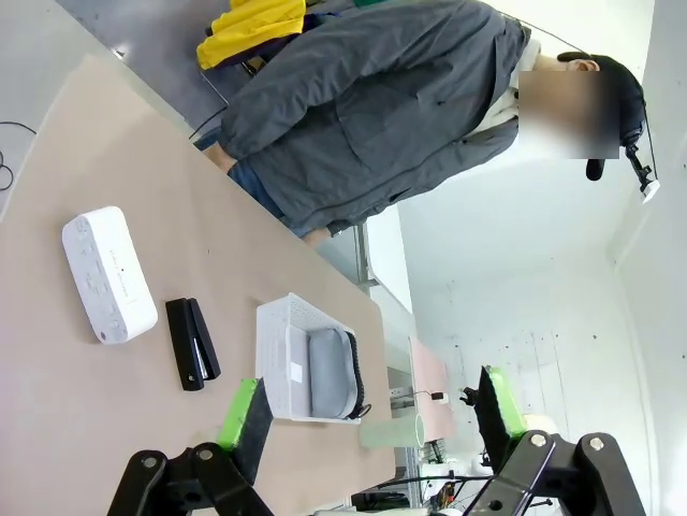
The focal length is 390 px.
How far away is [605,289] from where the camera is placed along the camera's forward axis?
3.35 m

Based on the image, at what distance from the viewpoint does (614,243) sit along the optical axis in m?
3.29

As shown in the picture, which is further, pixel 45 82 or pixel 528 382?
pixel 528 382

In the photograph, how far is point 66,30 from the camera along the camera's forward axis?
3.583 ft

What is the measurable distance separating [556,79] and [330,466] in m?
0.92

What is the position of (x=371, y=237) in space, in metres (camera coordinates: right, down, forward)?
(0.120, -0.113, 1.644)

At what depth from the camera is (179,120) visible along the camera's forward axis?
176.0 cm

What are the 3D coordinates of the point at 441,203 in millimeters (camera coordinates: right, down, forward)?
(822, -503, 3169)

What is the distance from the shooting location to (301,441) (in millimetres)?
693

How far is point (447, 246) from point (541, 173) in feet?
4.02

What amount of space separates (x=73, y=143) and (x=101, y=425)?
32.7 cm

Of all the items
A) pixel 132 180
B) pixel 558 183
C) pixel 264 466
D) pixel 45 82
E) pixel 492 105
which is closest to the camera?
pixel 132 180

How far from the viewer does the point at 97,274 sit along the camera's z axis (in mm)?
329

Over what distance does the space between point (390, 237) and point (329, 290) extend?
3.330 feet

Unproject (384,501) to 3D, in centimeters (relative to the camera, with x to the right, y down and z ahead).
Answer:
(28.7, 165.0, 235.4)

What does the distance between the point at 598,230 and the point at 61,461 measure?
159.64 inches

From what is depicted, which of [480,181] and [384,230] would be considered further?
[480,181]

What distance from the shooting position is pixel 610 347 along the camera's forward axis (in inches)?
122.30

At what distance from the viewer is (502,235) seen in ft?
11.34

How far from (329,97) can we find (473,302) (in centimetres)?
380.5

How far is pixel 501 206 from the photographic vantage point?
311.8 cm

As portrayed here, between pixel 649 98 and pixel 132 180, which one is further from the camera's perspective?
pixel 649 98

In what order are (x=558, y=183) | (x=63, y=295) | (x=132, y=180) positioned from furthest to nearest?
1. (x=558, y=183)
2. (x=132, y=180)
3. (x=63, y=295)
